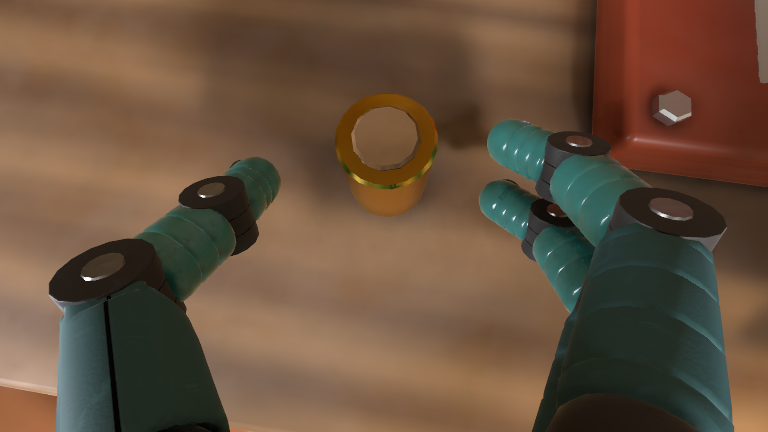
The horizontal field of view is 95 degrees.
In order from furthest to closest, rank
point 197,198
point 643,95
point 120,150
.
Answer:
point 120,150, point 643,95, point 197,198

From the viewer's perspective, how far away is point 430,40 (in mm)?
186

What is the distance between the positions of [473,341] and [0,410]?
1428 millimetres

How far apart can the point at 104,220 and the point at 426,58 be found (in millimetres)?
178

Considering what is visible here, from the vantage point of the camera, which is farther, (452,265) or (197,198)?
(452,265)

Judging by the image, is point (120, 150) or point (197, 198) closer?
point (197, 198)

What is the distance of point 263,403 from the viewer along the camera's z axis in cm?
15.2

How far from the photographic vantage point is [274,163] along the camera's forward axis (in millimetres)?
174

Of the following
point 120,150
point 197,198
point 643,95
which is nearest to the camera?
point 197,198

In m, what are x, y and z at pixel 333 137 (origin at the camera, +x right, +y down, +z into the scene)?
(-0.025, -0.039, 0.176)

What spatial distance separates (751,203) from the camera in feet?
0.540

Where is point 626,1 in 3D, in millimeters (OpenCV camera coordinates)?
(107, -95, 157)

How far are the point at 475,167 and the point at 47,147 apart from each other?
0.702 feet

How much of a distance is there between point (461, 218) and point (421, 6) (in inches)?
4.60

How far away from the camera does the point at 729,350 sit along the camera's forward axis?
15.2cm

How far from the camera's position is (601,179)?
0.082 m

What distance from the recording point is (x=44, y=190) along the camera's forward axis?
6.86 inches

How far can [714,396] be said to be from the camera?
0.041m

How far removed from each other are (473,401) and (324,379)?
6.4cm

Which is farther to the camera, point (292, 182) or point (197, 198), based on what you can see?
point (292, 182)

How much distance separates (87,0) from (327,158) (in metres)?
0.165

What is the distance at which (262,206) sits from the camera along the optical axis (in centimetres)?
11.5

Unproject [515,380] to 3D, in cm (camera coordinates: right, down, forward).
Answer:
(5.6, 7.0, 15.2)
